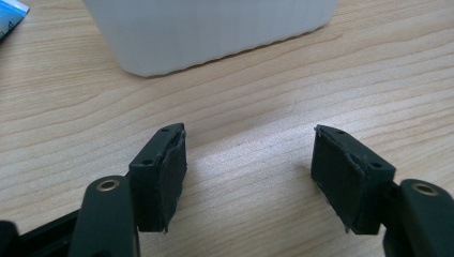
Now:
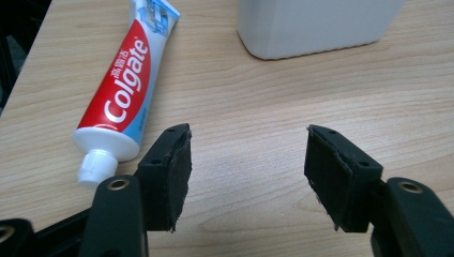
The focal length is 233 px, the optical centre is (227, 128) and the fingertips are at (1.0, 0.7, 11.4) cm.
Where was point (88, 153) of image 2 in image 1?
out of view
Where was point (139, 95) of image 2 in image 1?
out of view
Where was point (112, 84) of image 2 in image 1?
out of view
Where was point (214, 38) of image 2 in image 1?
[75, 45]
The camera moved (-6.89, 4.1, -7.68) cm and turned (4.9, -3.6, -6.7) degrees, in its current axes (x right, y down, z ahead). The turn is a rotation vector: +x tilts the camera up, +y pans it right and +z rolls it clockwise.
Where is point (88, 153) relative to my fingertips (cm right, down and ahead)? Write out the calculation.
In image 1: out of view, so can't triangulate
Depth ≈ 12.9 cm
Right of the camera = (x - centre x) · depth / focal length = (88 - 227) · 12.9 / 233 = -7.7 cm
Down from the camera = (y - centre y) · depth / focal length = (153 - 128) · 12.9 / 233 = 1.4 cm
From the fingertips = (right, down, depth) - fingertips = (-7.7, 1.4, 12.9) - (1.0, 0.7, 11.4) = (-8.7, 0.7, 1.5) cm
Between the fingers? no
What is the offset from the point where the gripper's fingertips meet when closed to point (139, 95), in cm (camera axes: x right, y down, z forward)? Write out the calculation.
In image 1: out of view, so can't triangulate
Depth ≈ 14.8 cm
Right of the camera = (x - centre x) · depth / focal length = (139 - 227) · 14.8 / 233 = -5.6 cm
Down from the camera = (y - centre y) · depth / focal length = (95 - 128) · 14.8 / 233 = -2.1 cm
From the fingertips = (right, down, depth) - fingertips = (-5.6, -2.1, 14.8) - (1.0, 0.7, 11.4) = (-6.6, -2.8, 3.4) cm
Between the fingers? no
